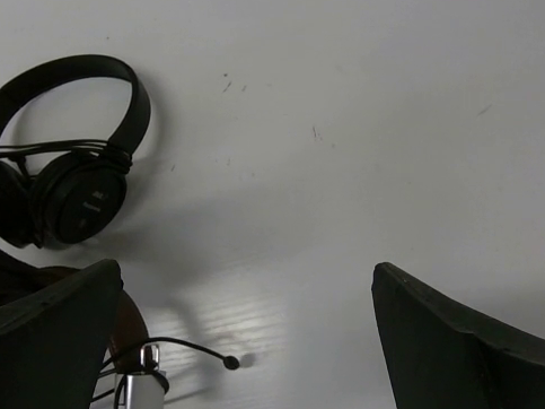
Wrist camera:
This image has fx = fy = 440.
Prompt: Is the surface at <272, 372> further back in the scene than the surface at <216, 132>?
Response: No

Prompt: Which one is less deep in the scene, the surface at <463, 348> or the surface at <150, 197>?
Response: The surface at <463, 348>

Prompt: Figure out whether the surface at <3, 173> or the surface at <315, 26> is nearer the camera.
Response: The surface at <3, 173>

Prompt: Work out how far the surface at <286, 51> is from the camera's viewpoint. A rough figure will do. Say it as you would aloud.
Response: Fourteen inches

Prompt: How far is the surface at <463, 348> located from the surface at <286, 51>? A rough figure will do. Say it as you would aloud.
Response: Thirteen inches

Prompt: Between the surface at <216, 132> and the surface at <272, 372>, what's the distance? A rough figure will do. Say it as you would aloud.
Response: Seven inches

